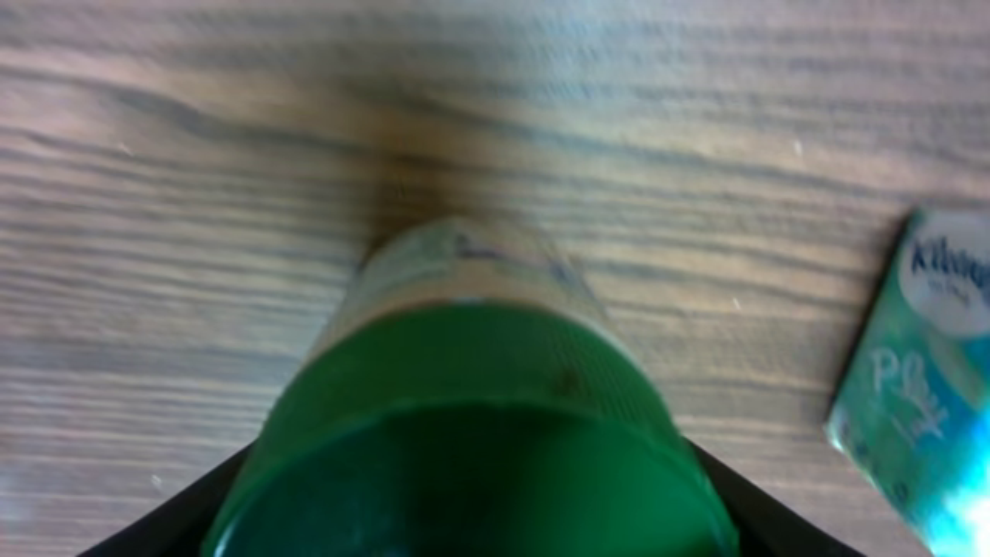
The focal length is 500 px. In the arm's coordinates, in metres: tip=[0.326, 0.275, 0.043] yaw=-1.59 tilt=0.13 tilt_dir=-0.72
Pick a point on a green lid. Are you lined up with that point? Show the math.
Green lid: at (469, 438)
Going straight down, the gripper lands at: (476, 345)
Offset right in the image ≈ -0.004 m
Offset up in the image ≈ 0.025 m (measured parallel to the ground, though from here the point appears below the landing spot)
Image right, in the arm's axes = (cos(yaw), sin(yaw)) = (cos(-1.59), sin(-1.59)) = (-0.019, -1.000)
Image up, in the arm's axes = (-sin(yaw), cos(yaw)) = (1.000, -0.019)
Move = offset right × image right + offset up × image up = -0.004 × (-0.019, -1.000) + 0.025 × (1.000, -0.019) = (0.025, 0.004) m
Target = tip + move = (0.326, 0.275) + (0.025, 0.004) = (0.351, 0.279) m
Distance to move = √(0.025² + 0.004²) = 0.025 m
Lined up (within 0.02 m)? 0.025 ≥ 0.02, so no
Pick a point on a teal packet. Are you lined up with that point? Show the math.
Teal packet: at (908, 420)
Going straight down, the gripper lands at: (476, 345)
Offset right in the image ≈ 0.106 m
Offset up in the image ≈ -0.009 m
Image right, in the arm's axes = (cos(yaw), sin(yaw)) = (cos(-1.59), sin(-1.59)) = (-0.019, -1.000)
Image up, in the arm's axes = (-sin(yaw), cos(yaw)) = (1.000, -0.019)
Move = offset right × image right + offset up × image up = 0.106 × (-0.019, -1.000) + (-0.009) × (1.000, -0.019) = (-0.011, -0.106) m
Target = tip + move = (0.326, 0.275) + (-0.011, -0.106) = (0.315, 0.169) m
Distance to move = √((-0.011)² + (-0.106)²) = 0.107 m
Lined up (within 0.02 m)? 0.107 ≥ 0.02, so no
